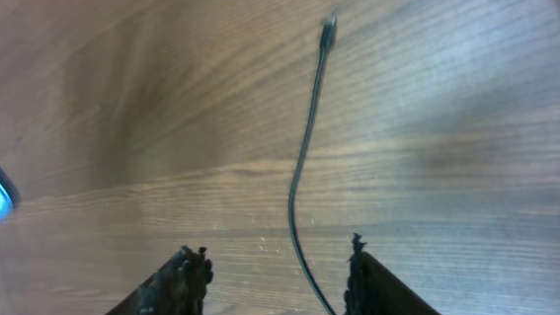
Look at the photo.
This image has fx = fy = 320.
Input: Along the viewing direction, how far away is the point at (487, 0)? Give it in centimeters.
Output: about 22.1cm
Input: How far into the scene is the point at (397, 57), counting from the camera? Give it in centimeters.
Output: about 25.5cm
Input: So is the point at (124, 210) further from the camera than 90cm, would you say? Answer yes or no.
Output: no
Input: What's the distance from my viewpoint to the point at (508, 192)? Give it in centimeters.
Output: about 23.3cm
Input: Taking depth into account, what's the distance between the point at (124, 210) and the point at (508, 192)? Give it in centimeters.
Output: about 45.8cm
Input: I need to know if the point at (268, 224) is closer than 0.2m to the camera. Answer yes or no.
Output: no
